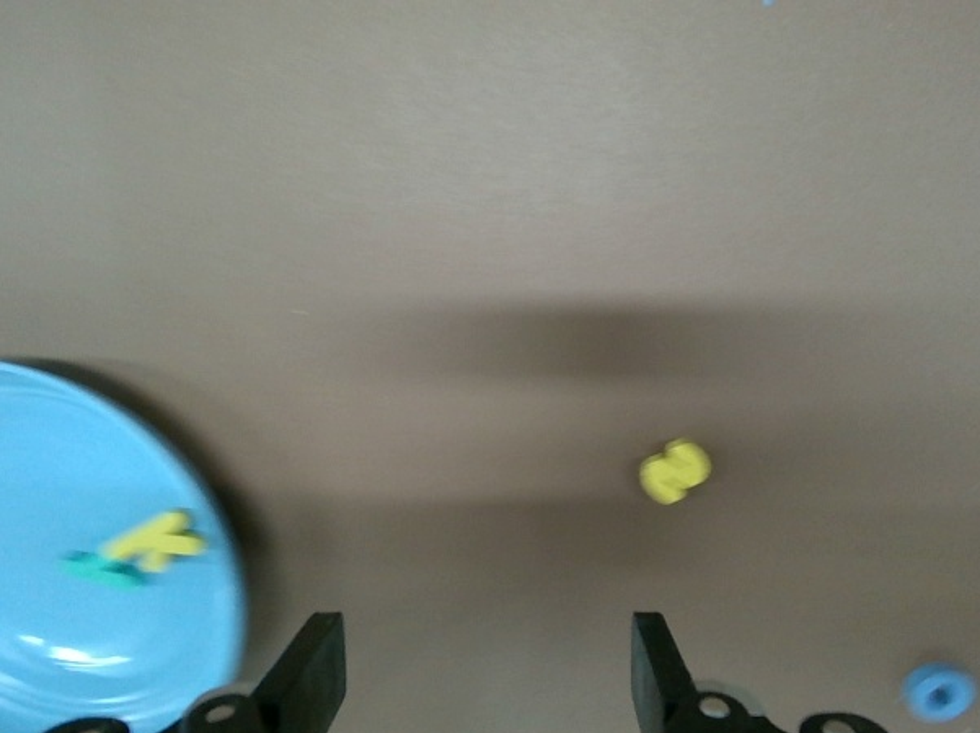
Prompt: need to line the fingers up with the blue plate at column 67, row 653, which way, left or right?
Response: Left

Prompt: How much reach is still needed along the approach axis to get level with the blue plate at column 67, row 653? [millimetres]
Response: 126 mm

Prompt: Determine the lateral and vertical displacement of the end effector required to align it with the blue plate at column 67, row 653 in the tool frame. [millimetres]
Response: 207 mm left, 70 mm down

